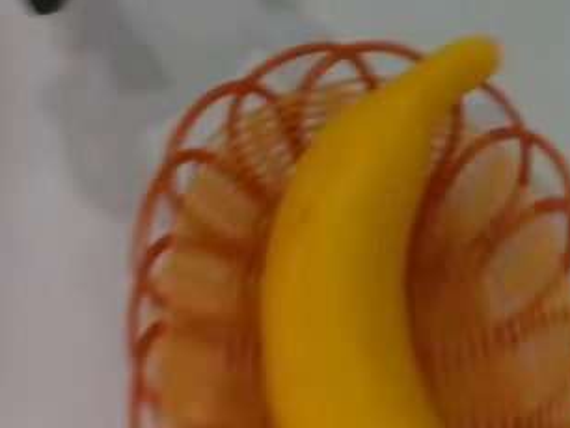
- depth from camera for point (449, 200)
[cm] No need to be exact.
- Around 33 centimeters.
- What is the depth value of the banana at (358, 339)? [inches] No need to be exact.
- 11 inches.
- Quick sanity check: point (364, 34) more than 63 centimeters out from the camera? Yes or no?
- no
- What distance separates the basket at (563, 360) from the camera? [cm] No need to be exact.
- The depth is 30 centimeters.
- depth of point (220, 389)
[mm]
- It's roughly 309 millimeters from the lens.
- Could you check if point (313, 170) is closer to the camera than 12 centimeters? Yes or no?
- no
